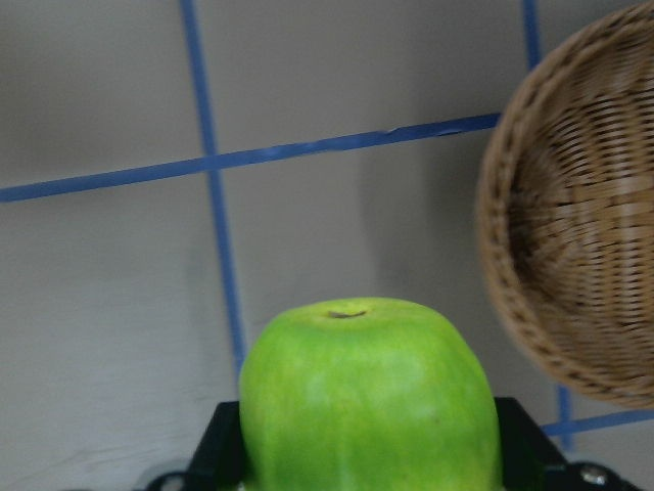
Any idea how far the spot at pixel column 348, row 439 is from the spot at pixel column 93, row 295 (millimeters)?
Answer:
280 mm
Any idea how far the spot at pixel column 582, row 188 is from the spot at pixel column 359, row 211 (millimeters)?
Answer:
161 mm
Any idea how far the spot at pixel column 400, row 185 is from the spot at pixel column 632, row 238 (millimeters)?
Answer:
173 mm
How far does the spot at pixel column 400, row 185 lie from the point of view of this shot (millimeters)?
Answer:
341 mm
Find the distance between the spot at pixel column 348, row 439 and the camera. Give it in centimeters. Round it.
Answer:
12 cm
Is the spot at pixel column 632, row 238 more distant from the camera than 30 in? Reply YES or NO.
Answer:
NO
